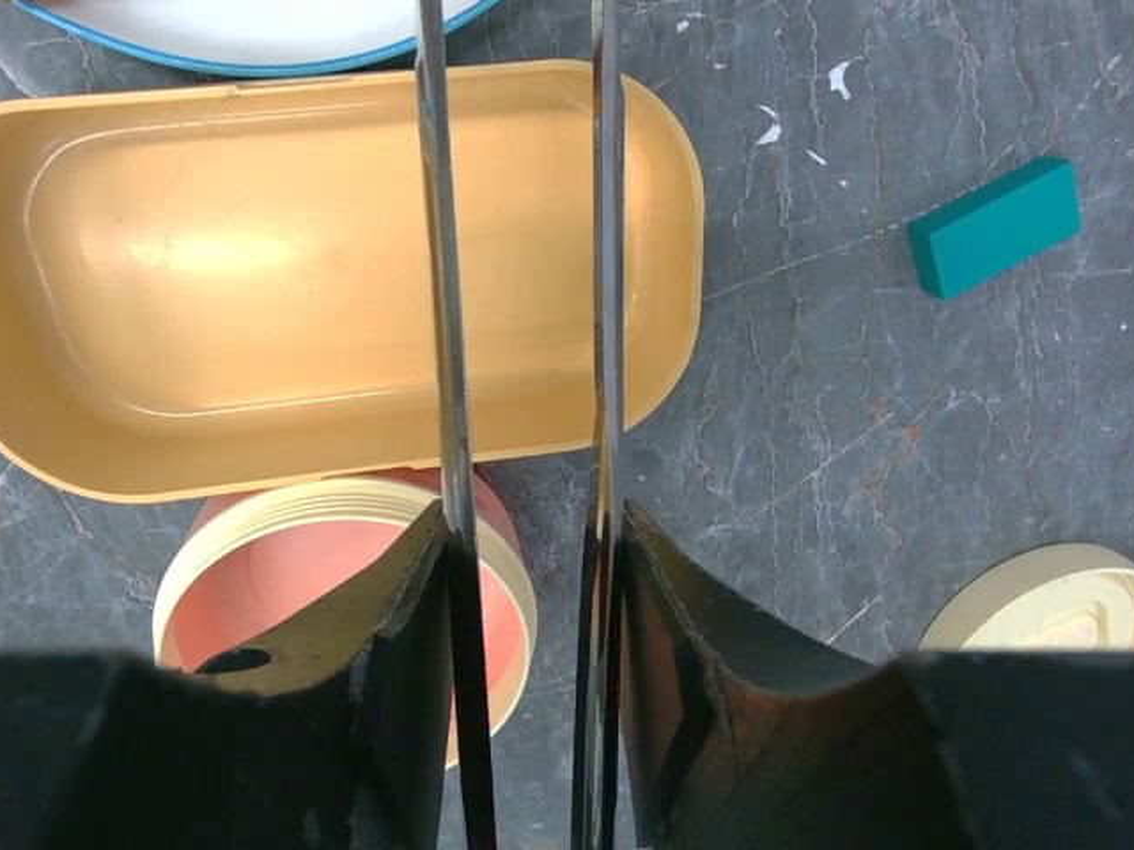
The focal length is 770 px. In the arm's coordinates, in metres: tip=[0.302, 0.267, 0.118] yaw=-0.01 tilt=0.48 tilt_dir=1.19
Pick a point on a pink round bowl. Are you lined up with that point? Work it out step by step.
Pink round bowl: pixel (284, 585)
Spot straight below the gripper: (477, 340)
Error right in the picture ≈ -0.072 m
Error up in the picture ≈ -0.090 m
Picture right, in the arm's axes = (cos(yaw), sin(yaw)) = (cos(-0.01), sin(-0.01)) = (1.000, -0.010)
Picture up, in the arm's axes = (-sin(yaw), cos(yaw)) = (0.010, 1.000)
Move = error right · picture right + error up · picture up = -0.072 · (1.000, -0.010) + (-0.090) · (0.010, 1.000) = (-0.073, -0.089) m
Goal = tip + move = (0.302, 0.267) + (-0.073, -0.089) = (0.229, 0.178) m
Distance to move = √((-0.073)² + (-0.089)²) = 0.115 m
Lined up (within 0.02 m)? 0.115 ≥ 0.02, so no
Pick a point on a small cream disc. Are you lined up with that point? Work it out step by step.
Small cream disc: pixel (1058, 606)
Spot straight below the gripper: (477, 340)
Error right in the picture ≈ 0.249 m
Error up in the picture ≈ -0.134 m
Picture right, in the arm's axes = (cos(yaw), sin(yaw)) = (cos(-0.01), sin(-0.01)) = (1.000, -0.010)
Picture up, in the arm's axes = (-sin(yaw), cos(yaw)) = (0.010, 1.000)
Move = error right · picture right + error up · picture up = 0.249 · (1.000, -0.010) + (-0.134) · (0.010, 1.000) = (0.248, -0.136) m
Goal = tip + move = (0.302, 0.267) + (0.248, -0.136) = (0.550, 0.131) m
Distance to move = √(0.248² + (-0.136)²) = 0.283 m
Lined up (within 0.02 m)? 0.283 ≥ 0.02, so no
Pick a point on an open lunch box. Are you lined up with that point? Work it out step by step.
Open lunch box: pixel (222, 266)
Spot straight below the gripper: (477, 340)
Error right in the picture ≈ -0.073 m
Error up in the picture ≈ 0.026 m
Picture right, in the arm's axes = (cos(yaw), sin(yaw)) = (cos(-0.01), sin(-0.01)) = (1.000, -0.010)
Picture up, in the arm's axes = (-sin(yaw), cos(yaw)) = (0.010, 1.000)
Move = error right · picture right + error up · picture up = -0.073 · (1.000, -0.010) + 0.026 · (0.010, 1.000) = (-0.073, 0.027) m
Goal = tip + move = (0.302, 0.267) + (-0.073, 0.027) = (0.229, 0.294) m
Distance to move = √((-0.073)² + 0.027²) = 0.078 m
Lined up (within 0.02 m)? 0.078 ≥ 0.02, so no
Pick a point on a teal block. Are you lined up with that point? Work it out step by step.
Teal block: pixel (998, 225)
Spot straight below the gripper: (477, 340)
Error right in the picture ≈ 0.167 m
Error up in the picture ≈ 0.034 m
Picture right, in the arm's axes = (cos(yaw), sin(yaw)) = (cos(-0.01), sin(-0.01)) = (1.000, -0.010)
Picture up, in the arm's axes = (-sin(yaw), cos(yaw)) = (0.010, 1.000)
Move = error right · picture right + error up · picture up = 0.167 · (1.000, -0.010) + 0.034 · (0.010, 1.000) = (0.167, 0.032) m
Goal = tip + move = (0.302, 0.267) + (0.167, 0.032) = (0.469, 0.299) m
Distance to move = √(0.167² + 0.032²) = 0.170 m
Lined up (within 0.02 m)? 0.170 ≥ 0.02, so no
